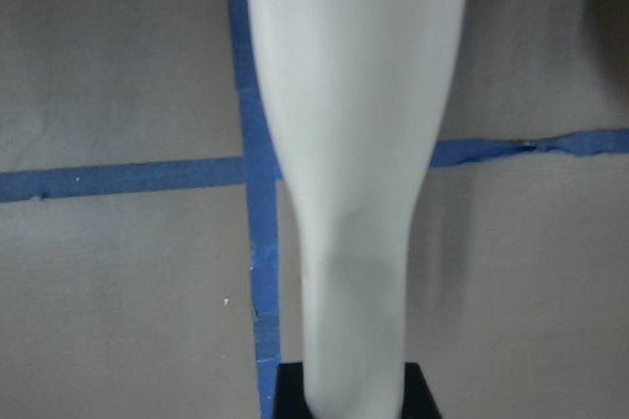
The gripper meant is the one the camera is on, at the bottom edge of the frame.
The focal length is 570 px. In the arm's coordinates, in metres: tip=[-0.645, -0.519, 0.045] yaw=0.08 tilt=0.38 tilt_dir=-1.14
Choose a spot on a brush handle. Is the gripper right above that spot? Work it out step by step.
Brush handle: at (356, 208)
Where the gripper would land: (347, 401)
Error right in the picture ≈ 0.000 m
Error up in the picture ≈ 0.064 m
Picture right, in the arm's axes = (cos(yaw), sin(yaw)) = (cos(0.08), sin(0.08)) = (0.997, 0.080)
Picture up, in the arm's axes = (-sin(yaw), cos(yaw)) = (-0.080, 0.997)
Move = error right * picture right + error up * picture up = 0.000 * (0.997, 0.080) + 0.064 * (-0.080, 0.997) = (-0.005, 0.064) m
Goal = tip + move = (-0.645, -0.519) + (-0.005, 0.064) = (-0.650, -0.455) m
Length of the move = sqrt((-0.005)^2 + 0.064^2) = 0.064 m
Lined up (within 0.02 m)? 0.064 >= 0.02, so no
